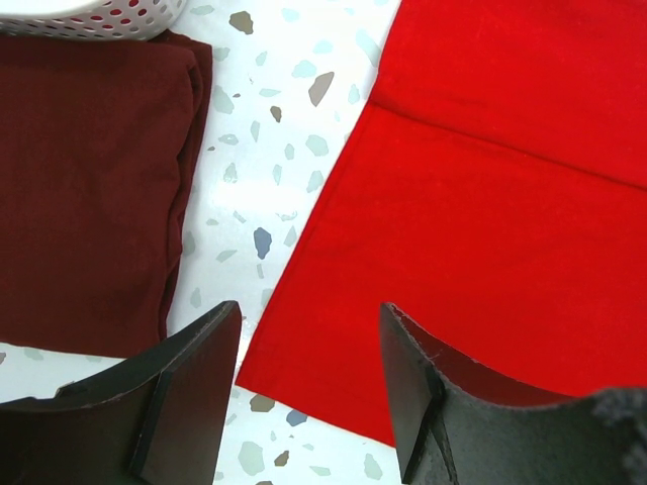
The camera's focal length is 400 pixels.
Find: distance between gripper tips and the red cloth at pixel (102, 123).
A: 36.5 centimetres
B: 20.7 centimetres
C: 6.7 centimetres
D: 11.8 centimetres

B

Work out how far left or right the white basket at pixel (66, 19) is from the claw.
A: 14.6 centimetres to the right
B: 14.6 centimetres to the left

B

